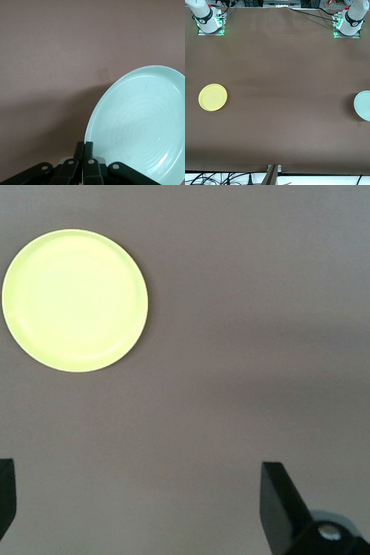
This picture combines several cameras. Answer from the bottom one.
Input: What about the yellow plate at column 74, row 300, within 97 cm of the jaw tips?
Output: Yes.
